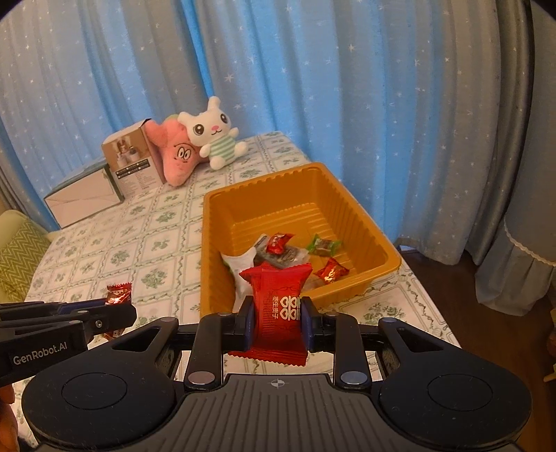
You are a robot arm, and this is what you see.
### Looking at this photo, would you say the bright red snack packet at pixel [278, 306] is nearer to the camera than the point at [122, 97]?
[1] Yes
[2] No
[1]

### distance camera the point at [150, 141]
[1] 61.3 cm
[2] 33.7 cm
[1]

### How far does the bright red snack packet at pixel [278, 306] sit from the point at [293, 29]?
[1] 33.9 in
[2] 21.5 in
[1]

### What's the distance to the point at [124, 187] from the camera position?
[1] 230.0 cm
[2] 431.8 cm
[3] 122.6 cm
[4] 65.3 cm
[4]

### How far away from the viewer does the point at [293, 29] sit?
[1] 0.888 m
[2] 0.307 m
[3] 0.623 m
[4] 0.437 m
[3]

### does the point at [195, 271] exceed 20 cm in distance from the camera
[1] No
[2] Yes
[2]

